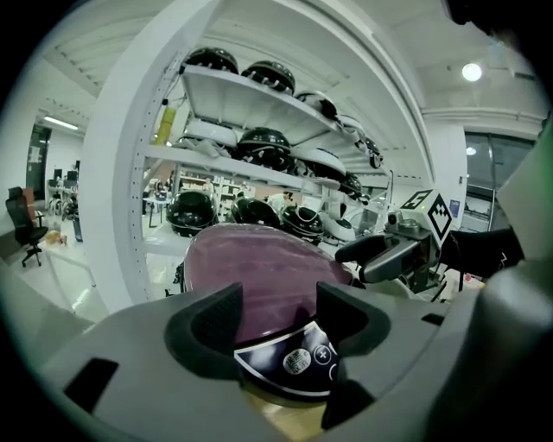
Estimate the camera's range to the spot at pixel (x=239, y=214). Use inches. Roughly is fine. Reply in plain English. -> About 30 in from the camera.
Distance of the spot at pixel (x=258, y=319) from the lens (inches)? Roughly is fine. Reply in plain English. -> Depth: 3 in.
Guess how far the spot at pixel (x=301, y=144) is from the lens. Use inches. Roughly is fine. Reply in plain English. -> I'd say 43 in.
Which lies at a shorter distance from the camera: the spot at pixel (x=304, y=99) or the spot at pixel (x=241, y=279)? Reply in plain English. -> It looks like the spot at pixel (x=241, y=279) is nearer.
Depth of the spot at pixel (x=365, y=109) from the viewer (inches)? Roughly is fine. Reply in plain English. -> Roughly 53 in.
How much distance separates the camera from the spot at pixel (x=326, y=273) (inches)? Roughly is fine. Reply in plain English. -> Depth: 5 in.
